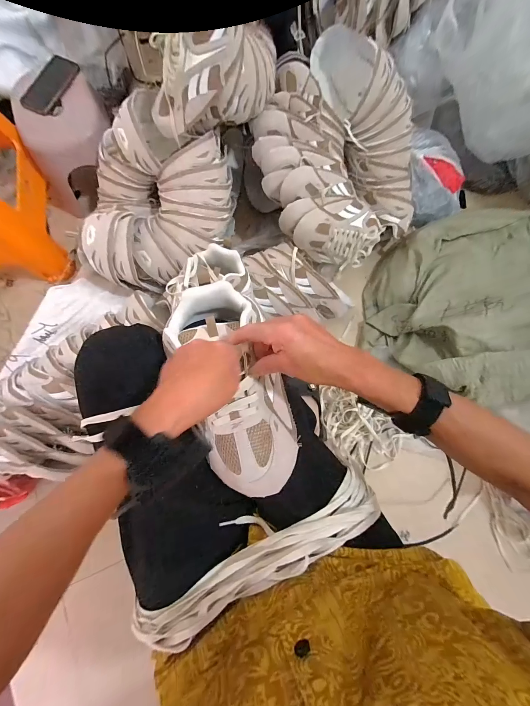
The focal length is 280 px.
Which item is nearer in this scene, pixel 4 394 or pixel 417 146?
pixel 4 394

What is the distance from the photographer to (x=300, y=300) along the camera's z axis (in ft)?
2.136

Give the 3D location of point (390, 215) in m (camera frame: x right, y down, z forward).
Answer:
(0.306, -0.333, 0.673)

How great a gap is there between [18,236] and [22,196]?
0.308 feet

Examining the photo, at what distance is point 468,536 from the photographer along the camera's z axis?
27.21 inches

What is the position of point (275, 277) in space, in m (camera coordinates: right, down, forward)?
(0.023, -0.170, 0.625)

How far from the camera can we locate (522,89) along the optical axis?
0.650m

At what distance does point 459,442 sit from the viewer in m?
0.248

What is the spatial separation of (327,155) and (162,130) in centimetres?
36.5

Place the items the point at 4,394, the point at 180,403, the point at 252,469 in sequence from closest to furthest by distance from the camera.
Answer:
the point at 180,403, the point at 252,469, the point at 4,394

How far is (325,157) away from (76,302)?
0.660 m

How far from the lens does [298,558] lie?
292 millimetres

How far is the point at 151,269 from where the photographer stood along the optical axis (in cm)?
61.9

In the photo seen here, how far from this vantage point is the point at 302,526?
308mm

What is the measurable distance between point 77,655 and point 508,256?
4.363ft

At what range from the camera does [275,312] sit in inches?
25.80

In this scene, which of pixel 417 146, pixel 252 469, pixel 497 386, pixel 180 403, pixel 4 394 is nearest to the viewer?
pixel 180 403

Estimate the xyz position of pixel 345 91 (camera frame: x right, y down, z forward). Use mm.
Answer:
(196, -637, 675)

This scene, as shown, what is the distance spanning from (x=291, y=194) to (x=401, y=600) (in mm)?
688

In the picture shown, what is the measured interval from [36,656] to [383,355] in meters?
0.985

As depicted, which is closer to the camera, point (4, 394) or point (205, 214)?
point (4, 394)

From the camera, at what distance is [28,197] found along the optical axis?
2.240ft

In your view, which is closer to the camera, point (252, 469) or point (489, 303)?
point (252, 469)
